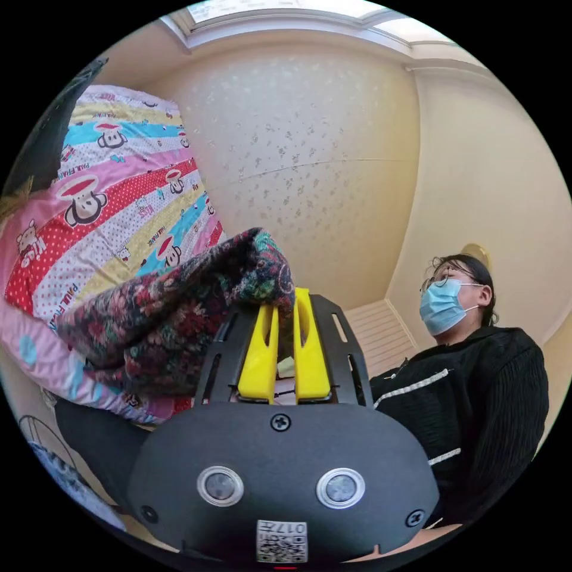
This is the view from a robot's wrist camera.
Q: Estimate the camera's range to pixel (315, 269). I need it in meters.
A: 2.075 meters.
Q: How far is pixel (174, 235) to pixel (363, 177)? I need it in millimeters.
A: 1681 millimeters.
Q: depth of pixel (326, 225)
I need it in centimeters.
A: 168.1 centimeters.
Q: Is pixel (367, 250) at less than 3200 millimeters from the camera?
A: Yes.
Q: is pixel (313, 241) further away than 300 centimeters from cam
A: No.
